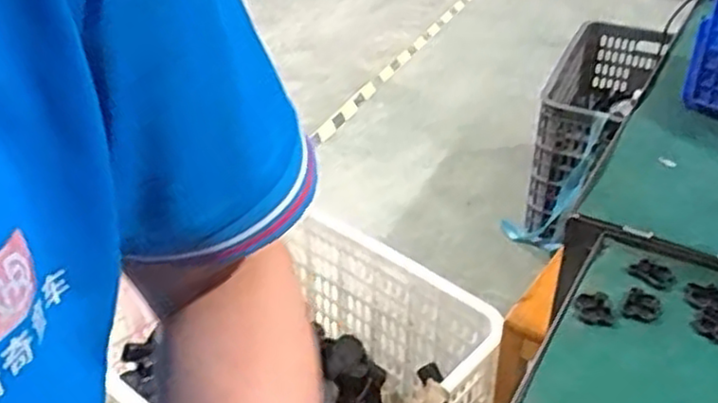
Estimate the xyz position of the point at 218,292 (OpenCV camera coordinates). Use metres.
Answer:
(-0.064, 0.042, 0.344)

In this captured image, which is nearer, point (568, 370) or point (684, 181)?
point (568, 370)

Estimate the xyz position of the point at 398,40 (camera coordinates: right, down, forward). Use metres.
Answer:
(0.131, -0.520, 2.341)

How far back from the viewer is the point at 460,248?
1.768 meters

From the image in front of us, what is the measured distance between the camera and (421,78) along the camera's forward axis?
2.269 meters

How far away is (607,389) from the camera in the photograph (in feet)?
1.427

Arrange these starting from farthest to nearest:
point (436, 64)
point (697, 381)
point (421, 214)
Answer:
point (436, 64)
point (421, 214)
point (697, 381)

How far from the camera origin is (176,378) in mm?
329

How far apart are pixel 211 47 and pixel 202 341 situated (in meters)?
0.133

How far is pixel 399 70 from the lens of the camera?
90.81 inches

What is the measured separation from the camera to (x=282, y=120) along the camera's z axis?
1.027 ft

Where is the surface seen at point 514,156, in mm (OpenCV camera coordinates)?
(416, -120, 1895)

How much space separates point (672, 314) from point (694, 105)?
33.8 centimetres

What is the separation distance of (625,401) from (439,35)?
2.070 m

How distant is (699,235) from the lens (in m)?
0.578

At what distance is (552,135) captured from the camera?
4.985 feet

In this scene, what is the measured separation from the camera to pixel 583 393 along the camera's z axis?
432 millimetres

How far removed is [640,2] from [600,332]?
7.766ft

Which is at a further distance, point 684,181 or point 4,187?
point 684,181

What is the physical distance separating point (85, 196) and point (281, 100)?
3.65 inches

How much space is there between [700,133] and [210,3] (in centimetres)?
61.4

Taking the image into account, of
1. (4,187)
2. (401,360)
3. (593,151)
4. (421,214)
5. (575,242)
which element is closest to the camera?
(4,187)

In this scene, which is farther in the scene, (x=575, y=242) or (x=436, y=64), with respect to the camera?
(x=436, y=64)
